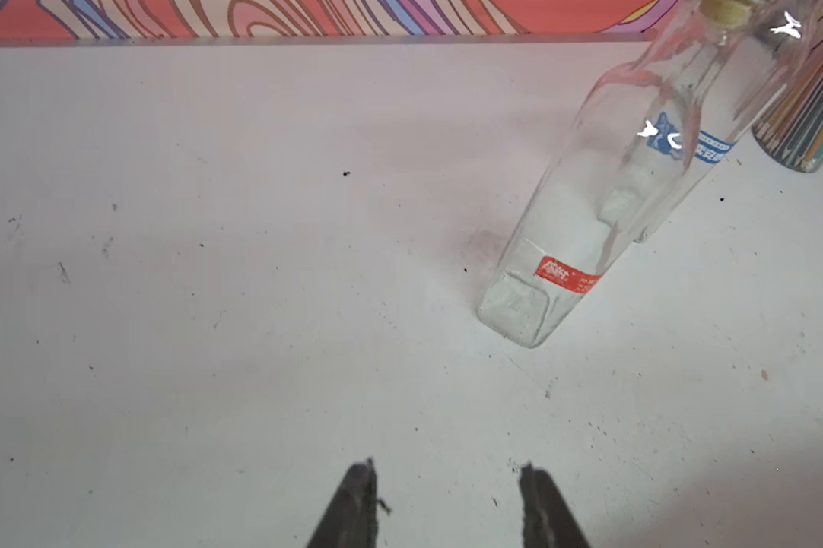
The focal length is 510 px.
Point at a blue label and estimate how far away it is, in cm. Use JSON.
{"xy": [716, 148], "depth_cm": 35.5}
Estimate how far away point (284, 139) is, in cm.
43.0
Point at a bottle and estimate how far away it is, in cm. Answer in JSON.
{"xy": [619, 167], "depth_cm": 23.7}
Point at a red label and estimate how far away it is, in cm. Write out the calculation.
Pixel: (569, 278)
Edges: (539, 265), (592, 286)
Size in pixels = sqrt((592 - 539)^2 + (286 - 265)^2) = 57 px
Physical size: about 3.2 cm
Distance = focal length * physical size / size in pixels = 510 * 3.2 / 57 = 28.6 cm
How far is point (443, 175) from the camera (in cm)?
44.6
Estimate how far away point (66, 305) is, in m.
0.319
